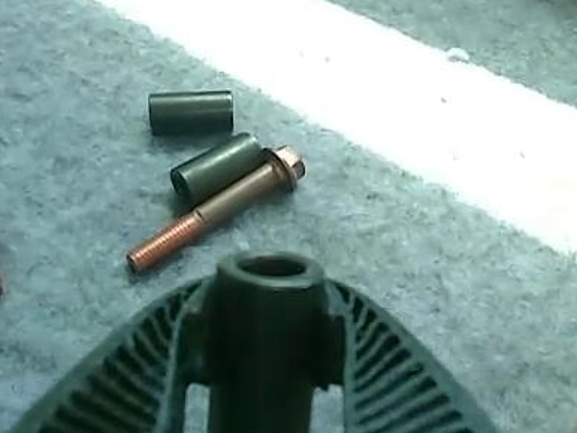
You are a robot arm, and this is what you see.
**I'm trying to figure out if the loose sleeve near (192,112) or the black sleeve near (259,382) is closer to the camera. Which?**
Measured from the camera, the closer of the loose sleeve near (192,112) and the black sleeve near (259,382) is the black sleeve.

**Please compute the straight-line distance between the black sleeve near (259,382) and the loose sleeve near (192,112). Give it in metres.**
The black sleeve near (259,382) and the loose sleeve near (192,112) are 0.175 metres apart.

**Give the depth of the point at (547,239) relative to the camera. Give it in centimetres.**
Along the camera's viewing axis, the point at (547,239) is 26.3 centimetres out.

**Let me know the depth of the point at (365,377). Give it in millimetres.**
The point at (365,377) has a depth from the camera of 100 millimetres.

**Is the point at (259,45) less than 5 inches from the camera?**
no

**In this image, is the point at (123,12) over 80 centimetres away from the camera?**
no

